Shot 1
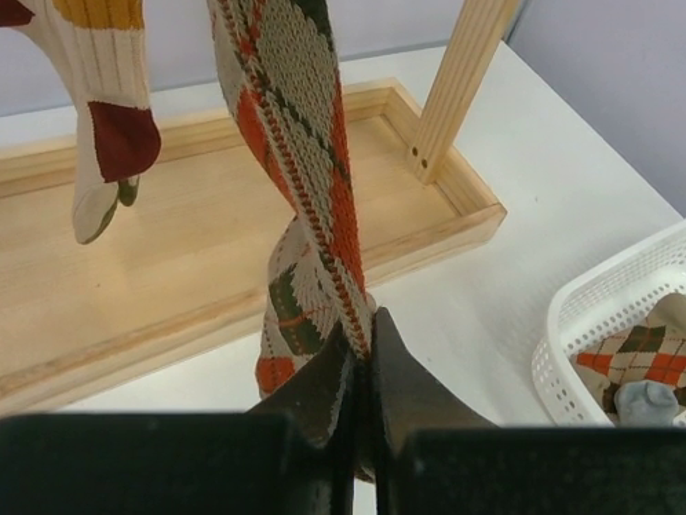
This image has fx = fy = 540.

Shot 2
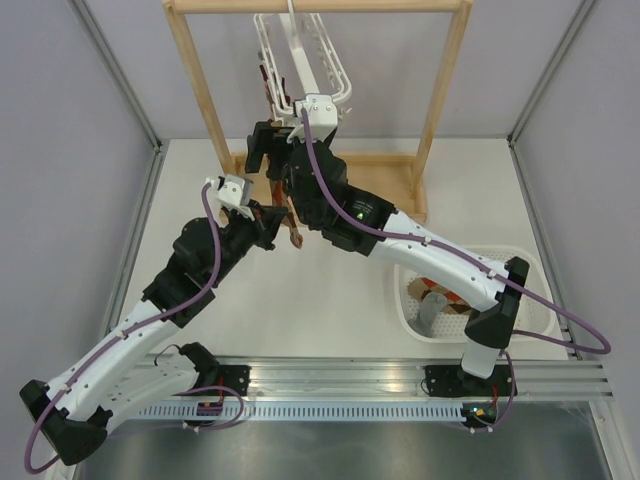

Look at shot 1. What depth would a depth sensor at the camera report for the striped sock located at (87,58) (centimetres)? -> 24.9
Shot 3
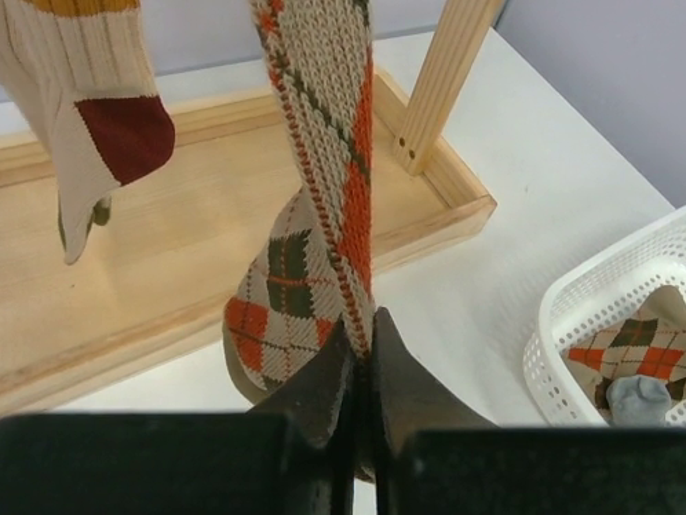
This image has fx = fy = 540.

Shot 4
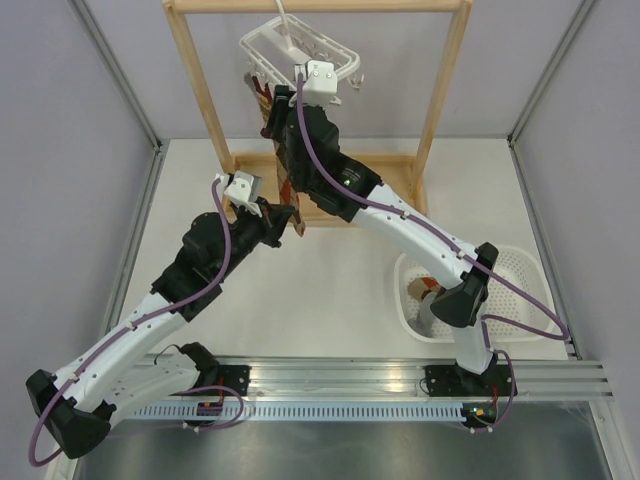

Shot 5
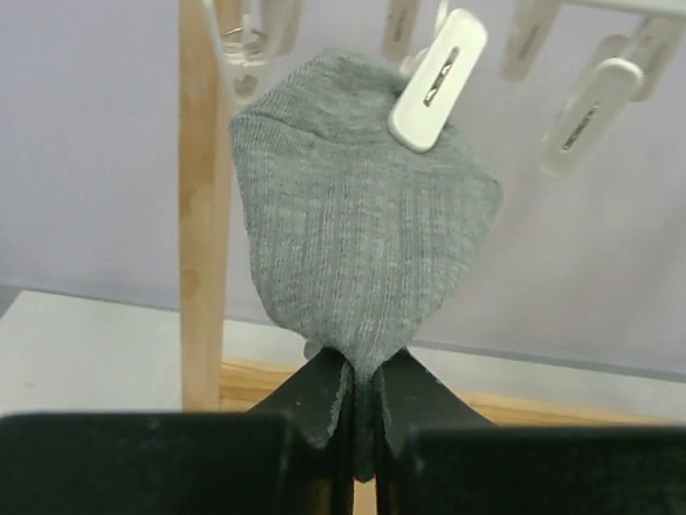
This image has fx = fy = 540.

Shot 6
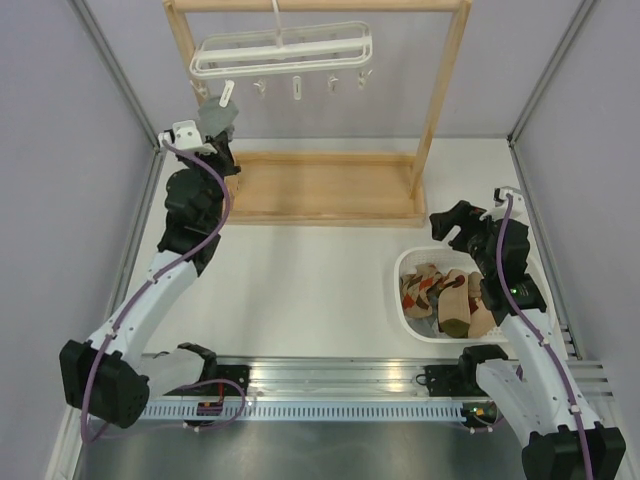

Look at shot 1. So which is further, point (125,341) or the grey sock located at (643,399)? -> grey sock located at (643,399)
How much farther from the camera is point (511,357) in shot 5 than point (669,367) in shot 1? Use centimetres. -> 18.0
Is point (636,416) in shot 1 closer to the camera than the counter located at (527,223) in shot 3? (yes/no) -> yes
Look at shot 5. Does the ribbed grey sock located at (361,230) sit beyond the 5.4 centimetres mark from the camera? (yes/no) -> yes
